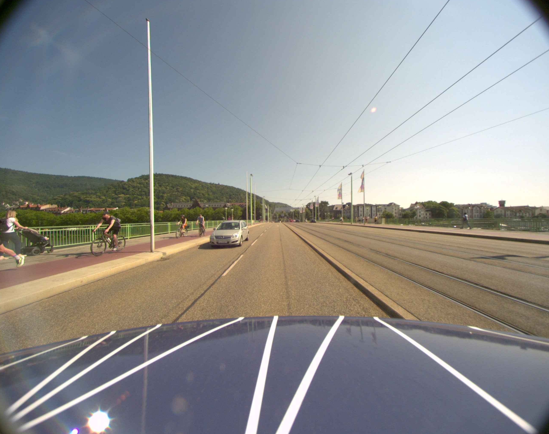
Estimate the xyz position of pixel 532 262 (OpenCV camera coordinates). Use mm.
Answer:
(8184, 1437, 6046)

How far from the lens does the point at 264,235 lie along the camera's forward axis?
18377mm

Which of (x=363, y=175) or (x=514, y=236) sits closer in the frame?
(x=514, y=236)

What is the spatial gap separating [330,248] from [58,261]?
35.9ft

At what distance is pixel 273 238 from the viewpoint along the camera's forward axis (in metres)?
15.6

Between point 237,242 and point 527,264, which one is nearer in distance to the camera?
point 527,264

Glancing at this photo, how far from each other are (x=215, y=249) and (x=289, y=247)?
163 inches

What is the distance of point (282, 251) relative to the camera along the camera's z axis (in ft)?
31.0

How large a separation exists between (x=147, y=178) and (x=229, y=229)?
5.79 metres

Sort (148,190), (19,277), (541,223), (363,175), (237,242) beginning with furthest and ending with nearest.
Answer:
(363,175) → (541,223) → (237,242) → (148,190) → (19,277)

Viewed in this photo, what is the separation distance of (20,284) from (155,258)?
339 centimetres

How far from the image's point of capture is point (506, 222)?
1686 cm

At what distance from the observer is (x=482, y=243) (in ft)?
37.0

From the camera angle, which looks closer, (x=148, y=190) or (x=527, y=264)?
(x=527, y=264)

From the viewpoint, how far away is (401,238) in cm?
1422

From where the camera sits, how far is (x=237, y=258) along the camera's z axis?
821cm

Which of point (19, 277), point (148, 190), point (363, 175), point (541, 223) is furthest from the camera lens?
point (363, 175)

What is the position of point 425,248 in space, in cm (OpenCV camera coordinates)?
(710, 150, 901)

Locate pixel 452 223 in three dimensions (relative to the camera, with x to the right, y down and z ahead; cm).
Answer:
(2048, 70, 2206)

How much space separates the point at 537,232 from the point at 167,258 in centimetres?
2580

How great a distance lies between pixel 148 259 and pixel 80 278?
247 cm

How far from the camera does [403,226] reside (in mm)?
27365

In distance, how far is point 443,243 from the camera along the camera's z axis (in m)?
11.4
